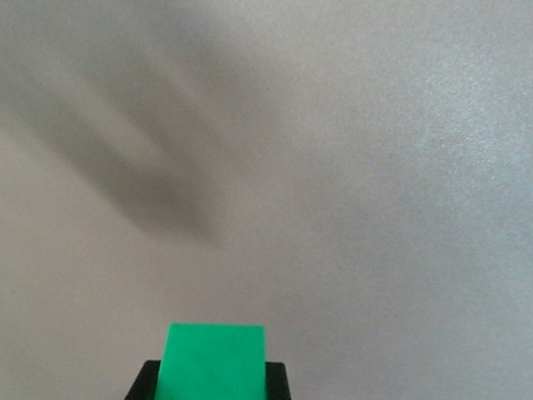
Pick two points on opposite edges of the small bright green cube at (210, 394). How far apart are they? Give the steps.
Physical size: about 3.4 cm
Edges: (155, 394), (265, 394)
Size in pixels = 265 - 155 = 110 px
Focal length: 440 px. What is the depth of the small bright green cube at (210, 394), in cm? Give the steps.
Distance = focal length * physical size / size in pixels = 440 * 3.4 / 110 = 13.6 cm
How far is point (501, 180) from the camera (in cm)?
18.6
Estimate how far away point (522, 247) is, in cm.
20.2
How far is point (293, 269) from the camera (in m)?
0.230
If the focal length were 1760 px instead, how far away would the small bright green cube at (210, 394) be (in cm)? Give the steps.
Distance = focal length * physical size / size in pixels = 1760 * 3.4 / 110 = 54.4 cm
